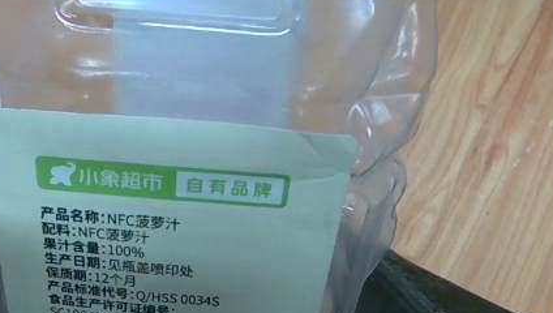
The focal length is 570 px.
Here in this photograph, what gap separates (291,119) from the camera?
2.90 inches

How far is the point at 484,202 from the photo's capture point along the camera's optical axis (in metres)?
0.31

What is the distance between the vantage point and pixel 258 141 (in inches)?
2.84

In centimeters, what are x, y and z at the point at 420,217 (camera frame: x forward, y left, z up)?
(31.3, -7.4, -3.2)

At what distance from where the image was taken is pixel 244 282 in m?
0.08

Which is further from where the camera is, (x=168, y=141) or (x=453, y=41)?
(x=453, y=41)

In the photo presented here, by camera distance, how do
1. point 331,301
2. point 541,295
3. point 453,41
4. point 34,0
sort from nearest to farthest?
point 34,0
point 331,301
point 541,295
point 453,41

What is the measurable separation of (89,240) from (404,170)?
25.7 cm

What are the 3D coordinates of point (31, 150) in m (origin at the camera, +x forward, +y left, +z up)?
(0.070, 0.032, 0.001)

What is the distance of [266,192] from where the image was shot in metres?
0.08

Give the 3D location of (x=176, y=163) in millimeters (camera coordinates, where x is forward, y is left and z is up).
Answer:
(73, 13, -1)

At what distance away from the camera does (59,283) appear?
0.08 metres

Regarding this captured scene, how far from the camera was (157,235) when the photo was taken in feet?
0.26

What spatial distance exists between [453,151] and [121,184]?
270mm

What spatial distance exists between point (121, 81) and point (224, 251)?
0.03m

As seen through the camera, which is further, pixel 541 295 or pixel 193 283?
pixel 541 295

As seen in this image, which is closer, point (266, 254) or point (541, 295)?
point (266, 254)

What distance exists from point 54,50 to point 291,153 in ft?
0.11

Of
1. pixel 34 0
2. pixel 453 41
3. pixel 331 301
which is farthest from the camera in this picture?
pixel 453 41

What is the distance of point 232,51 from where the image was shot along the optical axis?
2.80 inches

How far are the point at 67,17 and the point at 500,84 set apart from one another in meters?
0.30

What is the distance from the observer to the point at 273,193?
76 millimetres
